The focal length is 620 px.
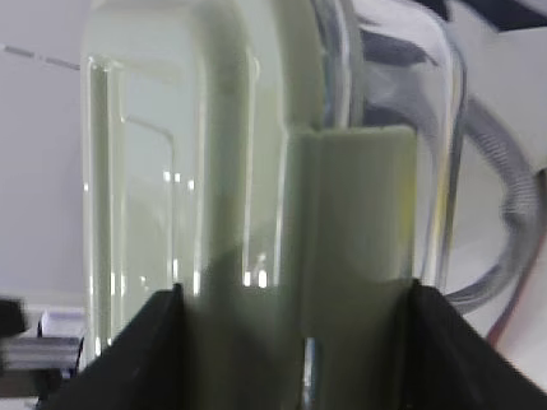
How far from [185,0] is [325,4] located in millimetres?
28

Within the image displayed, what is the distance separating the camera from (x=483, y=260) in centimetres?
32.3

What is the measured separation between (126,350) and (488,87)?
285 mm

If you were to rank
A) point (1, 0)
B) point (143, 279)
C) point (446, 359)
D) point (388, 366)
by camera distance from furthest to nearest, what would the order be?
point (1, 0), point (143, 279), point (388, 366), point (446, 359)

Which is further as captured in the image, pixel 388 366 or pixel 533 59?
pixel 533 59

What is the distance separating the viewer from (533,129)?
13.06 inches

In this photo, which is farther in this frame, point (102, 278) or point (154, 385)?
point (102, 278)

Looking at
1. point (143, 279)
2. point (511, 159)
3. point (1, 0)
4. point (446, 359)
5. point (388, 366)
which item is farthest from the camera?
point (1, 0)

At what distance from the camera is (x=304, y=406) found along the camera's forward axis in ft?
0.343

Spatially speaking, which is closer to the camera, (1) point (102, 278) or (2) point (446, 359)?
(2) point (446, 359)

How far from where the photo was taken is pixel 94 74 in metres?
0.154

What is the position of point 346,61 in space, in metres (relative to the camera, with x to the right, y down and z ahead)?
(0.012, -0.023, 0.101)

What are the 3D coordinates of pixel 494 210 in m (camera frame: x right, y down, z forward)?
(0.113, 0.003, 0.318)

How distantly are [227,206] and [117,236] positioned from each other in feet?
0.189

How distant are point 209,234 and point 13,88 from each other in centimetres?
102.9

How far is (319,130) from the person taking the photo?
9.6 centimetres

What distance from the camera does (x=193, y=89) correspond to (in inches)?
4.26

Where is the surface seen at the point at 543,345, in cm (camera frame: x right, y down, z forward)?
(16.1, 8.4, 37.0)

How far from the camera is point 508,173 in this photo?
31.5cm

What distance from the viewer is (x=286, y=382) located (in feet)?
0.340

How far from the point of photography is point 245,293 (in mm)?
106

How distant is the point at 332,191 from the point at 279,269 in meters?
0.015
